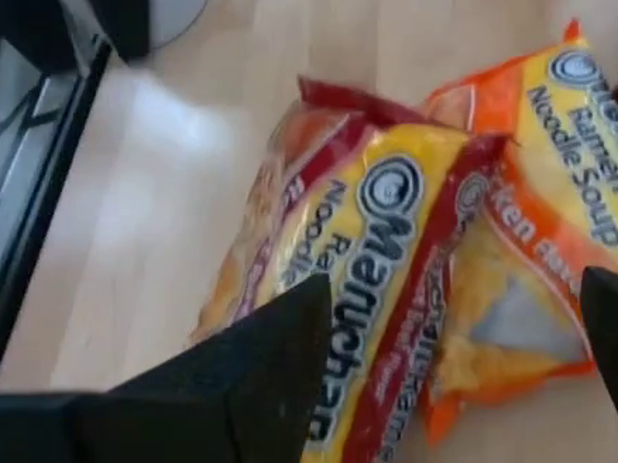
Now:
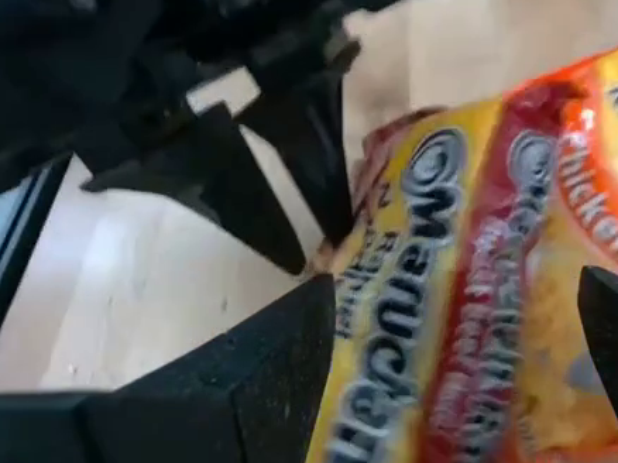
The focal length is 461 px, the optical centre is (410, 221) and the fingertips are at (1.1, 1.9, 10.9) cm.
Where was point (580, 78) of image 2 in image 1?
[506, 77]
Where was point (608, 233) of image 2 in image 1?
[511, 220]
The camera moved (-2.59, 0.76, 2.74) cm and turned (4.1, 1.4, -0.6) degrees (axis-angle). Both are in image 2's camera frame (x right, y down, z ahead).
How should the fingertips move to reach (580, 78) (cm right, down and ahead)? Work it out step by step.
Match in image 1: (506, 77)
Lens distortion: small
Corrected for the turn = (506, 77) rotated by (-4.1, -1.4, 0.6) degrees = (494, 114)
Disparity in x = 494 - 580 = -86 px
Pixels from centre = 494 - 410 = 84 px
Depth = (focal length * move right - pixels from centre * move ahead) / disparity = (461 * (-2.59) - 84 * 2.74) / (-86) = (-1193.99 - 230.16) / (-86) = -1424.15 / (-86) = 16.6 cm
Right of the camera = (x - centre x) * depth / focal length = (580 - 410) * 16.6 / 461 = 6.1 cm
Down from the camera = (y - centre y) * depth / focal length = (78 - 221) * 16.6 / 461 = -5.1 cm
Offset = (right, down, depth) - fingertips = (6.1, -5.1, 16.6) - (1.1, 1.9, 10.9) = (5.0, -7.0, 5.7) cm
Between the fingers? no
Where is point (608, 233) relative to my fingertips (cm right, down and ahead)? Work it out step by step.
Match in image 1: (511, 220)
Lens distortion: small
Corrected for the turn = (511, 220) rotated by (-4.1, -1.4, 0.6) degrees = (499, 254)
Disparity in x = 499 - 608 = -109 px
Pixels from centre = 499 - 410 = 89 px
Depth = (focal length * move right - pixels from centre * move ahead) / disparity = (461 * (-2.59) - 89 * 2.74) / (-109) = (-1193.99 - 243.86) / (-109) = -1437.85 / (-109) = 13.2 cm
Right of the camera = (x - centre x) * depth / focal length = (608 - 410) * 13.2 / 461 = 5.7 cm
Down from the camera = (y - centre y) * depth / focal length = (233 - 221) * 13.2 / 461 = 0.3 cm
Offset = (right, down, depth) - fingertips = (5.7, 0.3, 13.2) - (1.1, 1.9, 10.9) = (4.6, -1.6, 2.3) cm
Between the fingers? no
